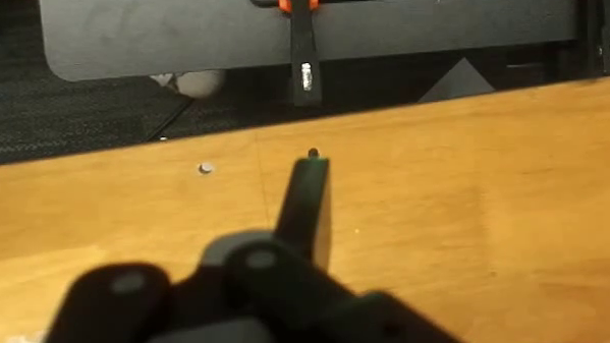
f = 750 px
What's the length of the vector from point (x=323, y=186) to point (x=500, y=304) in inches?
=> 18.9 inches.
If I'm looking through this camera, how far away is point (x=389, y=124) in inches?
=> 22.6 inches.
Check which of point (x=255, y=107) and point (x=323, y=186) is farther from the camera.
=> Point (x=255, y=107).
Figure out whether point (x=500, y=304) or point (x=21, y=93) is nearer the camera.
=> Point (x=500, y=304).
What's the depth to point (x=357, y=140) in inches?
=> 22.6 inches.
